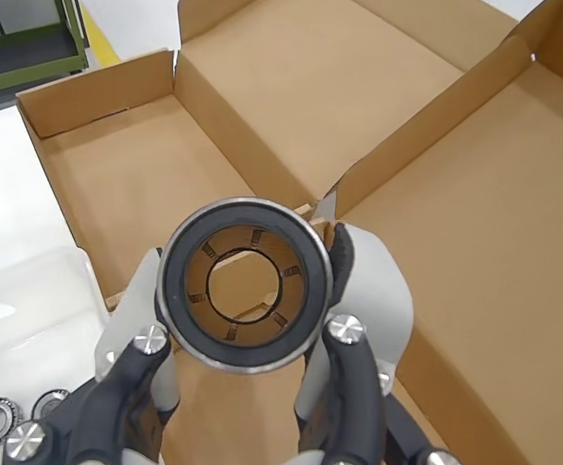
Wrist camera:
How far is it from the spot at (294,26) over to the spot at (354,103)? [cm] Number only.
14.5
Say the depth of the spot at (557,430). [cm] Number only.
22.2
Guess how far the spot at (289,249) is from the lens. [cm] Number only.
10.4
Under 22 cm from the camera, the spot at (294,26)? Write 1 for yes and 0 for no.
0
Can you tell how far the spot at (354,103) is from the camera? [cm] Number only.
37.5
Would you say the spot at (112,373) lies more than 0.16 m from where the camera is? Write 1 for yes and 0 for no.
0
